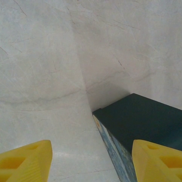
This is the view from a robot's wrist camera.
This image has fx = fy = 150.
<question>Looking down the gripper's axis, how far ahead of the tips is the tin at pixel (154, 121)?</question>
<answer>5.8 cm</answer>
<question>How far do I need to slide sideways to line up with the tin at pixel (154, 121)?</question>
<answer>Right by 6.5 cm</answer>
